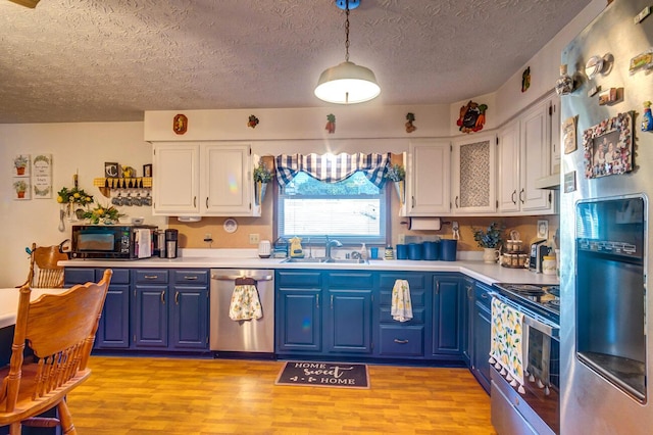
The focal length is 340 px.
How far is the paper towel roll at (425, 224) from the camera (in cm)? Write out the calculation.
Endpoints: (409, 224), (441, 224)
True size ≈ 33.2 cm
Apparent size = 441 − 409 = 32 px
Distance from the camera = focal length × true size / apparent size = 340 × 33.2 / 32 = 352.8 cm
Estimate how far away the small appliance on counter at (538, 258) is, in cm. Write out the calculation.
Endpoints: (545, 239), (531, 269)
True size ≈ 25.5 cm
Apparent size = √((545 − 531)² + (269 − 239)²) = 33 px
Distance from the camera = focal length × true size / apparent size = 340 × 25.5 / 33 = 262.7 cm
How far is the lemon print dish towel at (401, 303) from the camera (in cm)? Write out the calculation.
Endpoints: (401, 279), (401, 322)
True size ≈ 37.5 cm
Apparent size = 322 − 279 = 43 px
Distance from the camera = focal length × true size / apparent size = 340 × 37.5 / 43 = 296.5 cm
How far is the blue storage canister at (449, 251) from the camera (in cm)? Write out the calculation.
Endpoints: (448, 239), (448, 261)
True size ≈ 22.3 cm
Apparent size = 261 − 239 = 22 px
Distance from the camera = focal length × true size / apparent size = 340 × 22.3 / 22 = 344.6 cm
